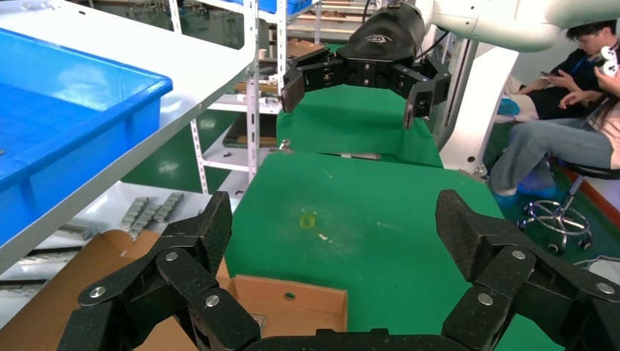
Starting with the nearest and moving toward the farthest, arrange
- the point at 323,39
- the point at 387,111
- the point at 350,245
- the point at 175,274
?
the point at 175,274 → the point at 350,245 → the point at 387,111 → the point at 323,39

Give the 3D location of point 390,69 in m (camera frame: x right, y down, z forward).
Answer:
(0.076, -0.100, 0.305)

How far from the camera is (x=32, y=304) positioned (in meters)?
0.39

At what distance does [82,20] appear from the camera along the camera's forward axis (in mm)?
696

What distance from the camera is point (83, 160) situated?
0.29 metres

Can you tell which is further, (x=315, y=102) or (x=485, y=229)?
(x=315, y=102)

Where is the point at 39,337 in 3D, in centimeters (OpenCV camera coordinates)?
(-33.9, 20.4, 40.1)

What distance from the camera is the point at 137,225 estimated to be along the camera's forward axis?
2.564 ft

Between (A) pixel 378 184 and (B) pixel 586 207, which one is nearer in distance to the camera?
(A) pixel 378 184

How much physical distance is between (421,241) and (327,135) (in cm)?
79.4

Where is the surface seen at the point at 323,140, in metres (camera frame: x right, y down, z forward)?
(0.059, -0.150, 1.384)

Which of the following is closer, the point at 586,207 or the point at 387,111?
the point at 387,111

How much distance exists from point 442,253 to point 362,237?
0.519 feet

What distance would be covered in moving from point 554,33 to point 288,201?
1.868 feet

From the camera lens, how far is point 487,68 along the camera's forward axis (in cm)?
169.8

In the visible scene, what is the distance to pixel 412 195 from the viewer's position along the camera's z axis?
777 millimetres

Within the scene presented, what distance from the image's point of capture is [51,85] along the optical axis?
42.4 centimetres

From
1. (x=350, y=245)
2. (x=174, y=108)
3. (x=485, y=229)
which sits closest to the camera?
(x=485, y=229)

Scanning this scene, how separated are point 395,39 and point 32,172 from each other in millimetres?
333

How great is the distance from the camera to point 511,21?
0.51 metres

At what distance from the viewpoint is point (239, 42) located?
4.54 meters

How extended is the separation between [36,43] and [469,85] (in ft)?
6.15

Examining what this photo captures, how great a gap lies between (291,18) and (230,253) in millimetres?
1150
